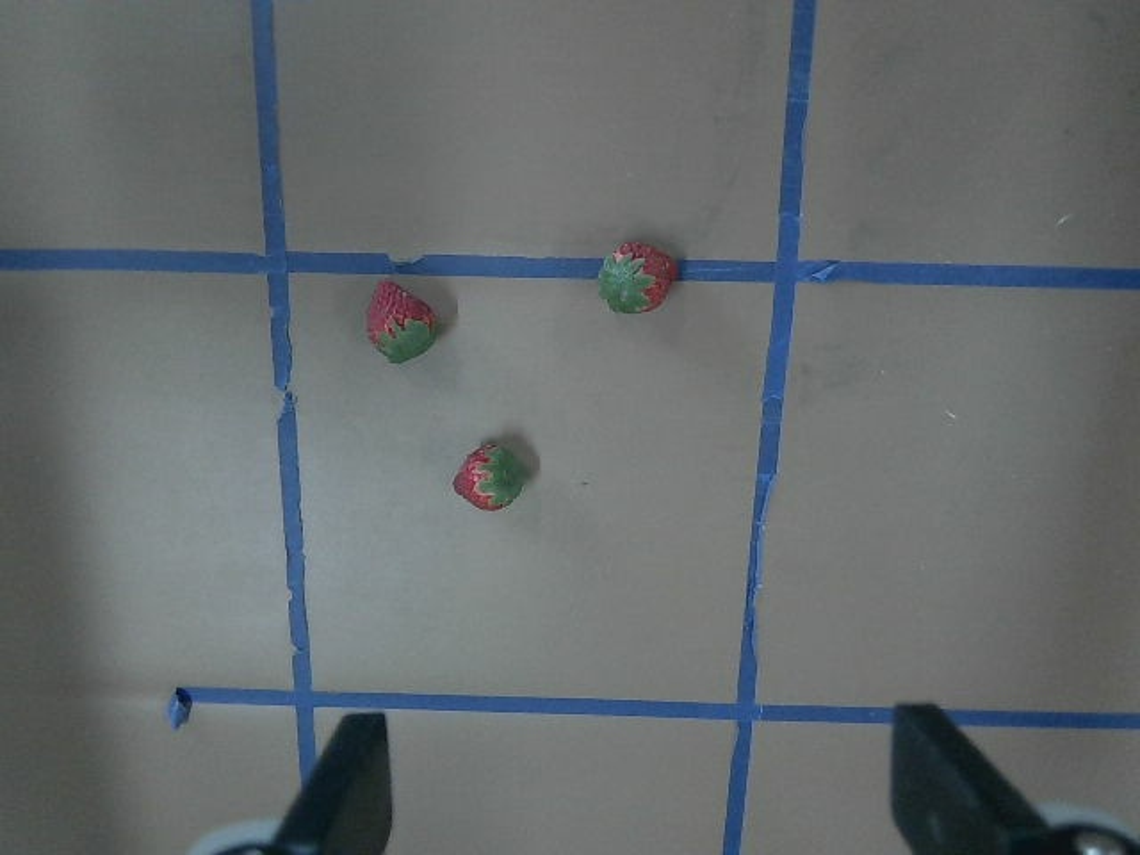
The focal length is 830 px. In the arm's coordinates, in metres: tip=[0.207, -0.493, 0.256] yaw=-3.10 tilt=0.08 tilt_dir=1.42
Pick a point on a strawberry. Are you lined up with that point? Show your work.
Strawberry: at (401, 321)
Where the gripper would land: (608, 453)
Offset right in the image ≈ -0.092 m
Offset up in the image ≈ 0.070 m
Image right, in the arm's axes = (cos(yaw), sin(yaw)) = (cos(-3.10), sin(-3.10)) = (-0.999, -0.042)
Image up, in the arm's axes = (-sin(yaw), cos(yaw)) = (0.042, -0.999)
Move = offset right · image right + offset up · image up = -0.092 · (-0.999, -0.042) + 0.070 · (0.042, -0.999) = (0.095, -0.066) m
Target = tip + move = (0.207, -0.493) + (0.095, -0.066) = (0.302, -0.559) m
Length of the move = √(0.095² + (-0.066)²) = 0.116 m
Lined up (within 0.02 m)? 0.116 ≥ 0.02, so no
